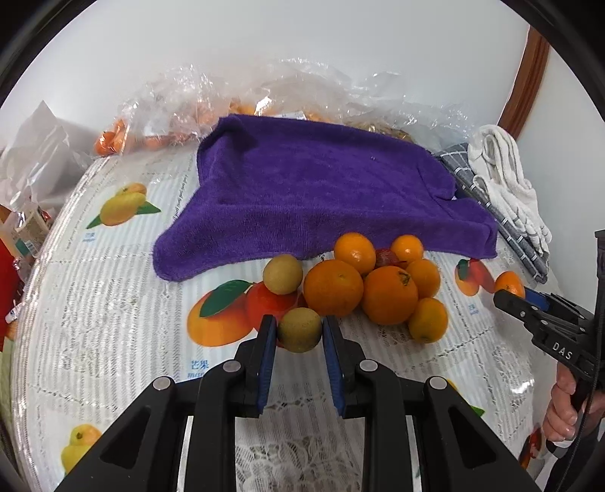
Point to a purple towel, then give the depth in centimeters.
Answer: (321, 189), 24cm
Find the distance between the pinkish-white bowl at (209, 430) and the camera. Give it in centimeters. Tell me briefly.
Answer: This photo doesn't show any pinkish-white bowl.
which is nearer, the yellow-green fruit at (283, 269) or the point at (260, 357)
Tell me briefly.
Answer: Going with the point at (260, 357).
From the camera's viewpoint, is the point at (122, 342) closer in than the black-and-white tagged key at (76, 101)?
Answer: I can't tell, because I don't see any black-and-white tagged key.
